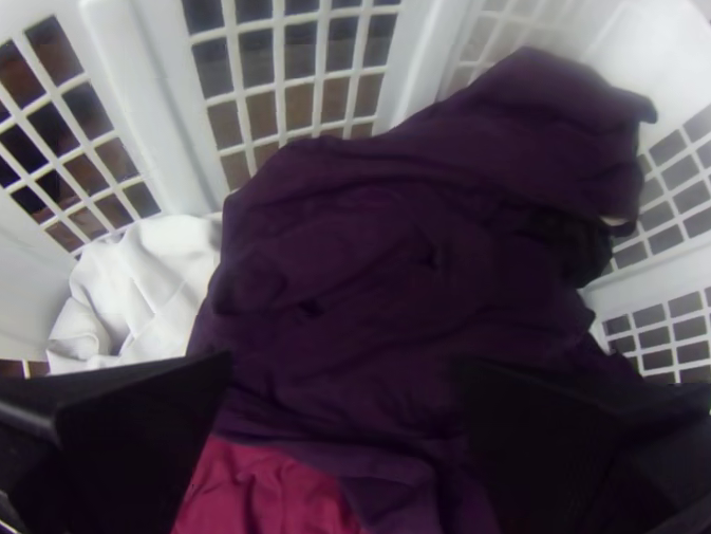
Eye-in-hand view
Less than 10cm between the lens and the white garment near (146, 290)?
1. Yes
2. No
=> 2
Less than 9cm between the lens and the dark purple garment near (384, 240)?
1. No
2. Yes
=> 1
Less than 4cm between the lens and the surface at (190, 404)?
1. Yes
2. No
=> 2
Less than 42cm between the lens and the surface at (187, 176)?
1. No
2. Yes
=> 2
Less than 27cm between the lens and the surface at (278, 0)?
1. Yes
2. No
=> 1
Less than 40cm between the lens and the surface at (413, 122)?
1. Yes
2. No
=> 1
